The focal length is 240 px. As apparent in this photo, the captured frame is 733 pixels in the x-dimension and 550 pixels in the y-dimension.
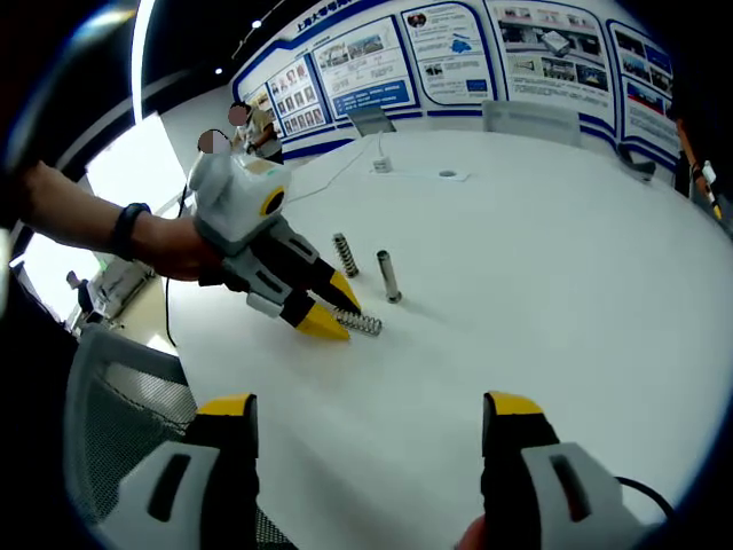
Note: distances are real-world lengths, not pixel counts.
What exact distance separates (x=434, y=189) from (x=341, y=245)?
25.9 centimetres

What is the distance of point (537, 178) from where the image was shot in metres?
0.39

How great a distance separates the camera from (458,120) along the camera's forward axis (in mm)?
1687

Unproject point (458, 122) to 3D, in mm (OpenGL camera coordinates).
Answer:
(780, 1445, -1694)

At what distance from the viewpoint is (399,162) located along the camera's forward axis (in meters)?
0.60

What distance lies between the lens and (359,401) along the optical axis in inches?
7.01

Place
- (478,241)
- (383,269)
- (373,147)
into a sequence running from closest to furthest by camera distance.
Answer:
(383,269) → (478,241) → (373,147)

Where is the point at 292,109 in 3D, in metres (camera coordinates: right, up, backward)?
(-1.119, 2.486, -2.639)

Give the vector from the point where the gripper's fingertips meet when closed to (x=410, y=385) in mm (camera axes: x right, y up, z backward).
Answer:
(27, -19, -53)

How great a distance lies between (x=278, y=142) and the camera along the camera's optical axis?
2184 mm

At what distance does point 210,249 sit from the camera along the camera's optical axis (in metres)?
0.17

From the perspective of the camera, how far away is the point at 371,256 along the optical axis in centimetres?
31.5

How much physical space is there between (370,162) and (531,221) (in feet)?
1.73

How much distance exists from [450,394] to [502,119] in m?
1.04

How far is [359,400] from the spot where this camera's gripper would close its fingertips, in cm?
6.4

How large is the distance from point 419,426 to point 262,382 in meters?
0.15

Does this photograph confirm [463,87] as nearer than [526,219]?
No

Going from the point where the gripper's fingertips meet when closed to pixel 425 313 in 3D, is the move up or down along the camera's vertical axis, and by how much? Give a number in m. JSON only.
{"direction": "up", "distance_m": 0.033}

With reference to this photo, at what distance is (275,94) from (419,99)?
2.36 metres

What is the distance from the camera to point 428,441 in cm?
14.1

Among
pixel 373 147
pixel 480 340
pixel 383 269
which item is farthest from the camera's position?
pixel 373 147

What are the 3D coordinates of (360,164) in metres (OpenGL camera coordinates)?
(-0.034, 0.365, -0.671)

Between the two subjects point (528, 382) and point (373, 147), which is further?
point (373, 147)

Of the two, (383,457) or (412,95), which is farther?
(412,95)

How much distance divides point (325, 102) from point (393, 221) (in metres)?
2.93

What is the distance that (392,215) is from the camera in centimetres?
38.1

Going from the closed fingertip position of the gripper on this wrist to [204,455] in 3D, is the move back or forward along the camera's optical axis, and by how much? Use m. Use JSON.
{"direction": "back", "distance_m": 0.074}
